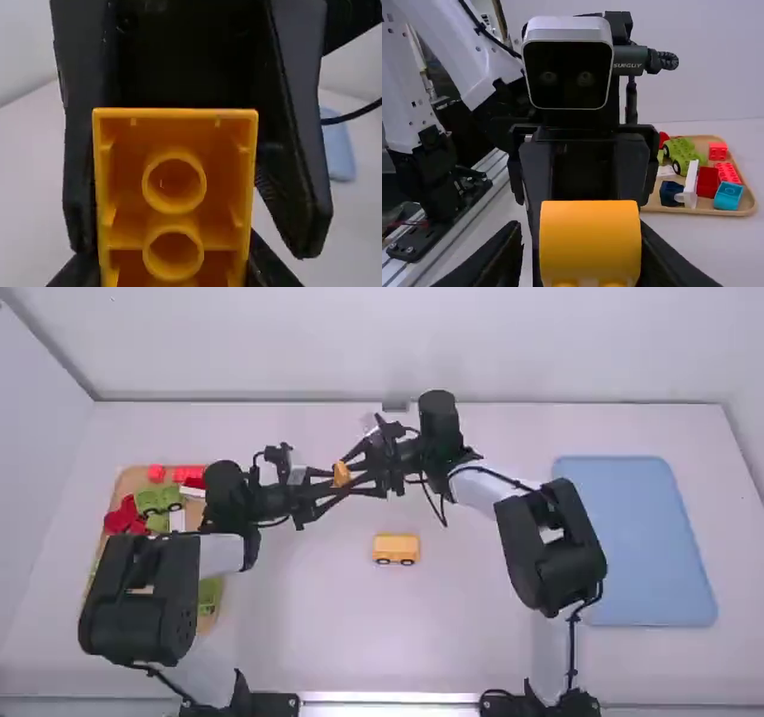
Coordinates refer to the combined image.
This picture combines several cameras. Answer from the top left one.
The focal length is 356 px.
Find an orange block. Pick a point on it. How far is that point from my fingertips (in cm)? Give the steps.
Where the fingertips would meet: at (174, 246), depth ≈ 9.5 cm
Orange block: at (175, 224), depth ≈ 7.1 cm
Ahead = object depth − fingertip depth = 7.1 − 9.5 = -2.4 cm
Right of the fingertips ≈ 0.0 cm
Down from the fingertips ≈ -1.3 cm
Distance = √(ahead² + right² + down²) = √((-2.4)² + 0.0² + (-1.3)²) = 2.7 cm
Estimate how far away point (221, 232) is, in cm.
7.4
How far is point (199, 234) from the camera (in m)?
0.07
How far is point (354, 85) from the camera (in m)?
0.91
